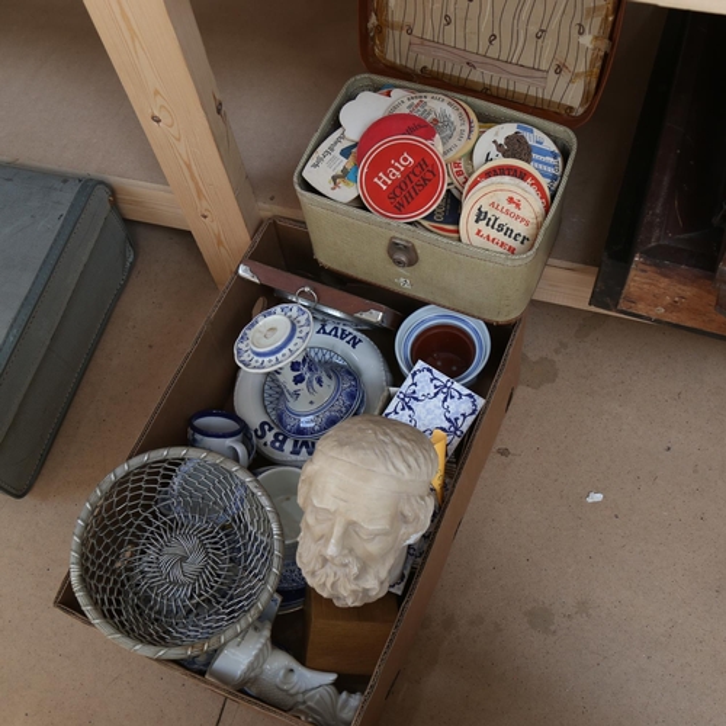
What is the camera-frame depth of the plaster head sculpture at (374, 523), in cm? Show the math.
Edges: (366, 414), (366, 604)
Actual size parallel to the image plane: about 16.7 cm
Size in the image = 604 - 414 = 190 px
Focal length: about 790 px
Distance from the camera = focal length * actual size / size in the image = 790 * 16.7 / 190 = 69.4 cm
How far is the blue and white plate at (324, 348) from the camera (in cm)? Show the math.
Edges: (250, 430), (377, 347)
Actual size parallel to the image plane: about 20.5 cm
Size in the image = sqrt((377 - 250)^2 + (430 - 347)^2) = 152 px
Distance from the camera = focal length * actual size / size in the image = 790 * 20.5 / 152 = 106.5 cm
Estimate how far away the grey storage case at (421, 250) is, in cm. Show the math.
Edges: (301, 156), (556, 238)
Actual size parallel to the image plane: about 30.1 cm
Size in the image = sqrt((556 - 301)^2 + (238 - 156)^2) = 268 px
Distance from the camera = focal length * actual size / size in the image = 790 * 30.1 / 268 = 88.7 cm
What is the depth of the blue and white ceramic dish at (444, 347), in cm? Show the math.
Edges: (394, 345), (491, 345)
Actual size parallel to the image plane: about 12.7 cm
Size in the image = 491 - 394 = 97 px
Distance from the camera = focal length * actual size / size in the image = 790 * 12.7 / 97 = 103.4 cm
